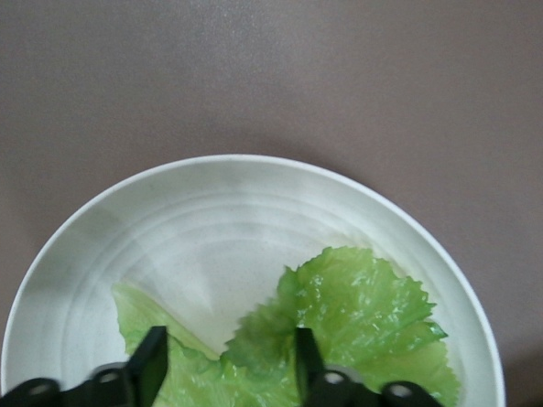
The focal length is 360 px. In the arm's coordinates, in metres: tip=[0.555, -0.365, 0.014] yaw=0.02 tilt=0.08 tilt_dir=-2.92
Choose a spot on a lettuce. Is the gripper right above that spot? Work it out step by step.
Lettuce: pixel (341, 315)
Going straight down, the gripper lands at: (231, 355)
Offset right in the picture ≈ 0.048 m
Offset up in the picture ≈ 0.024 m
Picture right, in the arm's axes = (cos(yaw), sin(yaw)) = (cos(0.02), sin(0.02)) = (1.000, 0.020)
Picture up, in the arm's axes = (-sin(yaw), cos(yaw)) = (-0.020, 1.000)
Move = offset right × picture right + offset up × picture up = 0.048 × (1.000, 0.020) + 0.024 × (-0.020, 1.000) = (0.048, 0.025) m
Goal = tip + move = (0.555, -0.365) + (0.048, 0.025) = (0.603, -0.340) m
Length of the move = √(0.048² + 0.025²) = 0.054 m
Lined up (within 0.02 m)? 0.054 ≥ 0.02, so no
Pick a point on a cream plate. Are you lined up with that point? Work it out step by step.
Cream plate: pixel (194, 201)
Going straight down, the gripper lands at: (231, 355)
Offset right in the picture ≈ -0.016 m
Offset up in the picture ≈ 0.072 m
Picture right, in the arm's axes = (cos(yaw), sin(yaw)) = (cos(0.02), sin(0.02)) = (1.000, 0.020)
Picture up, in the arm's axes = (-sin(yaw), cos(yaw)) = (-0.020, 1.000)
Move = offset right × picture right + offset up × picture up = -0.016 × (1.000, 0.020) + 0.072 × (-0.020, 1.000) = (-0.017, 0.072) m
Goal = tip + move = (0.555, -0.365) + (-0.017, 0.072) = (0.538, -0.293) m
Length of the move = √((-0.017)² + 0.072²) = 0.074 m
Lined up (within 0.02 m)? 0.074 ≥ 0.02, so no
